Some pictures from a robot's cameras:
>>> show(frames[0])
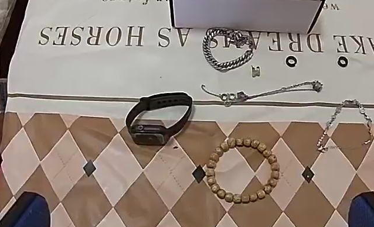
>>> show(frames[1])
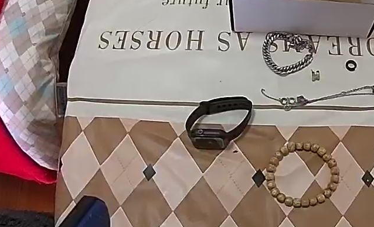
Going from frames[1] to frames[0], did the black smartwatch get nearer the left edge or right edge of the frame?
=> left edge
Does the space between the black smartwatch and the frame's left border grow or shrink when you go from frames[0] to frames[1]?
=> grow
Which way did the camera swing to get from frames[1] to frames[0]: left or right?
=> right
